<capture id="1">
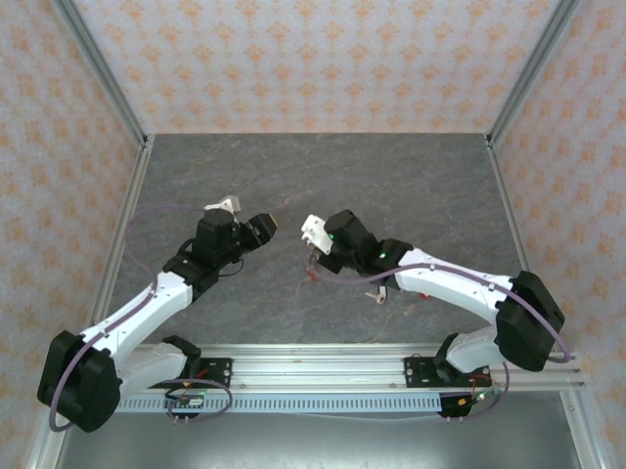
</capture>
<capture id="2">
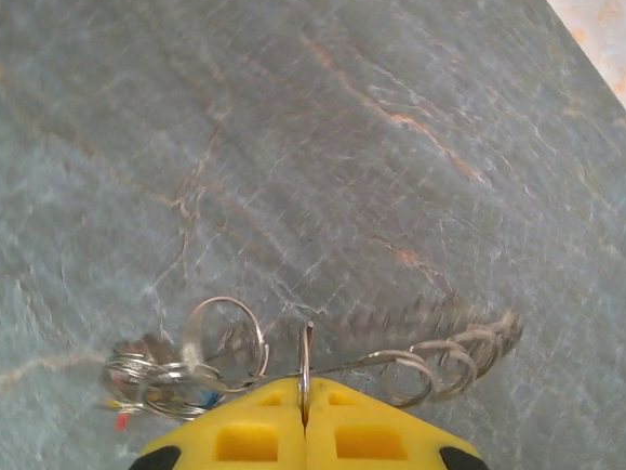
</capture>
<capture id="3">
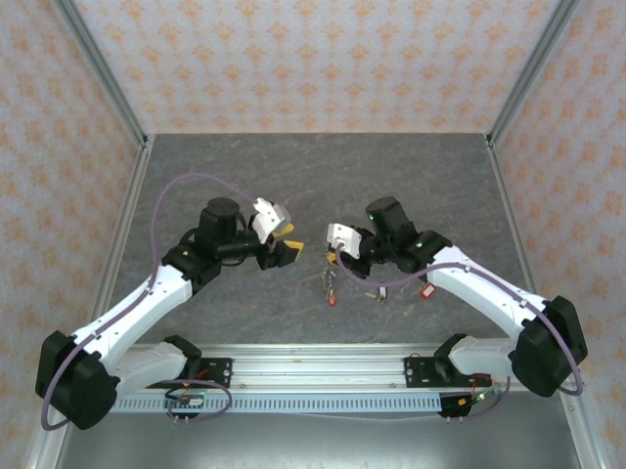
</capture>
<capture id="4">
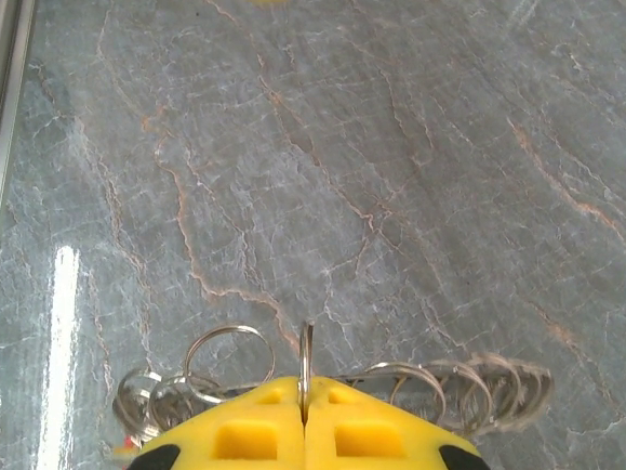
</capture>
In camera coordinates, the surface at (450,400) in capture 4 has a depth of 0.263 m.
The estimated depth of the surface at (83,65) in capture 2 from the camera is 0.254 m.
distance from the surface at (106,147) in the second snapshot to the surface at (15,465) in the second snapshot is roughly 0.164 m
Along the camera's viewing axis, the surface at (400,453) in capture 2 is 0.066 m out.
